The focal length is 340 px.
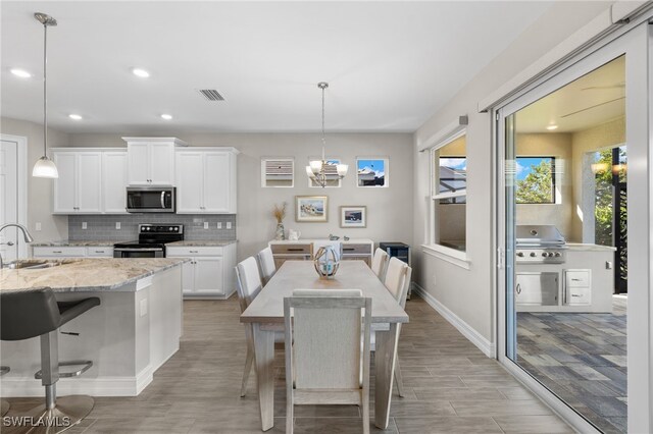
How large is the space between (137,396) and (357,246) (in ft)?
11.3

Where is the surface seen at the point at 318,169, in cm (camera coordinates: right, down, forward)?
(-8, -50, 361)

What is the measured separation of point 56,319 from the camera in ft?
6.44

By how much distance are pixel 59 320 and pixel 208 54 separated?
2239 mm

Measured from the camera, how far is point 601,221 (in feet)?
6.33

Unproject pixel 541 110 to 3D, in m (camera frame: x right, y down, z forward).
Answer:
(1.56, -0.78, 2.50)

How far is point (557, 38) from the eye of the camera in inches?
86.3

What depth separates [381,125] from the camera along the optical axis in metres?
5.31

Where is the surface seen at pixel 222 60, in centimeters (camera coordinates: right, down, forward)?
(-91, -138, 302)

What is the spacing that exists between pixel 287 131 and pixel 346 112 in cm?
145

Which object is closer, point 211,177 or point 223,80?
point 223,80

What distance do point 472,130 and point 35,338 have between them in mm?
4090

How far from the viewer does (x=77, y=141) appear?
5773 millimetres

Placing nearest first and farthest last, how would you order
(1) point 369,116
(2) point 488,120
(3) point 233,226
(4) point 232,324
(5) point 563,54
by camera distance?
(5) point 563,54 → (2) point 488,120 → (4) point 232,324 → (1) point 369,116 → (3) point 233,226

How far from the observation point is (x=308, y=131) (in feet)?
18.8

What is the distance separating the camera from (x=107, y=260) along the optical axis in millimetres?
3027

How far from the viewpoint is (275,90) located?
376cm

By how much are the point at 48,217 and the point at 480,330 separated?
6285 mm

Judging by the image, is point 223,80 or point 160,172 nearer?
point 223,80

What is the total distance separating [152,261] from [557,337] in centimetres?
329

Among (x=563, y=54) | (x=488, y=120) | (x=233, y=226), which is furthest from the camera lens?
(x=233, y=226)

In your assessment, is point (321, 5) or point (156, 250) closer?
point (321, 5)

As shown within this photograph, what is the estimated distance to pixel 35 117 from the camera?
4820 millimetres
